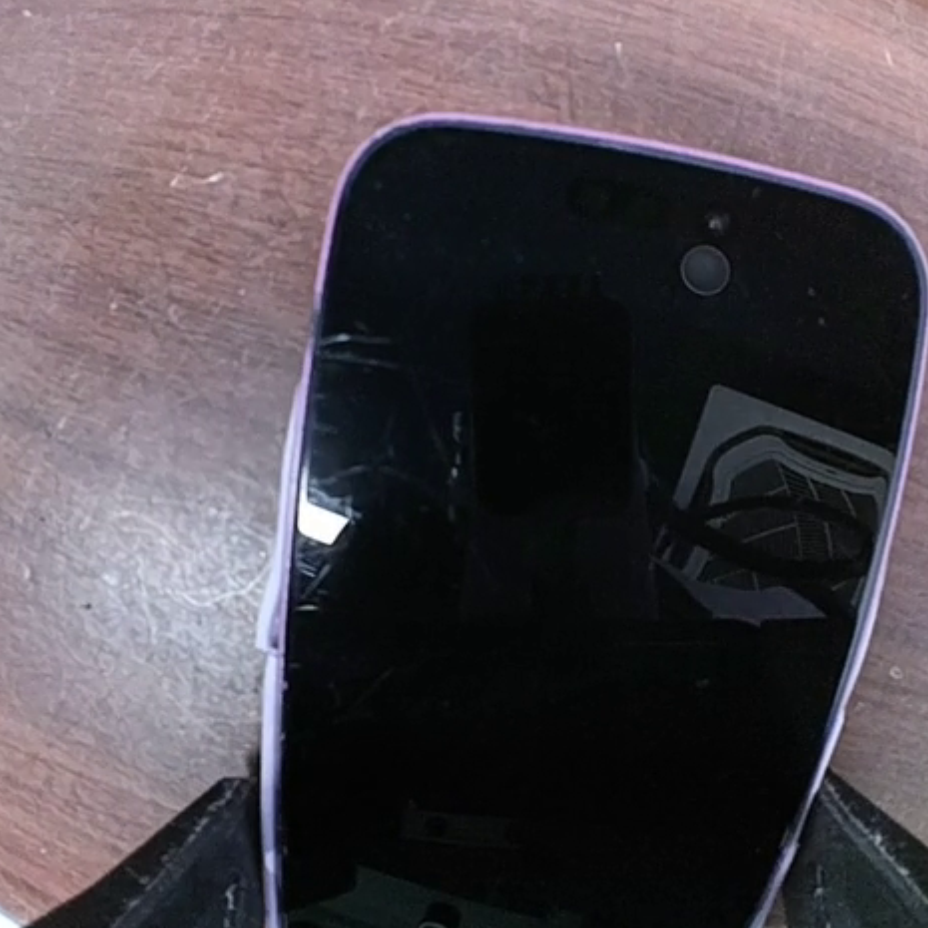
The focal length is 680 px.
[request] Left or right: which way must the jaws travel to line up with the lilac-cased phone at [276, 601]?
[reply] Looks like left.
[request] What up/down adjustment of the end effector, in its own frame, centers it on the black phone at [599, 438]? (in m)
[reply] The TCP, moving up or down in the tool frame to center on the black phone at [599, 438], needs to go 0.057 meters up.
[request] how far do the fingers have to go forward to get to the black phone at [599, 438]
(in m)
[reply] Estimated 0.012 meters.
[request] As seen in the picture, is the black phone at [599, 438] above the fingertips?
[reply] Yes.
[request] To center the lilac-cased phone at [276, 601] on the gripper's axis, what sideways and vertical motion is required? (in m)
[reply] Move the gripper 0.033 meters to the left and 0.036 meters up.
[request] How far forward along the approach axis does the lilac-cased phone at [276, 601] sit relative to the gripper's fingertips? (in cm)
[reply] Roughly 0.6 centimeters ahead of the tips.
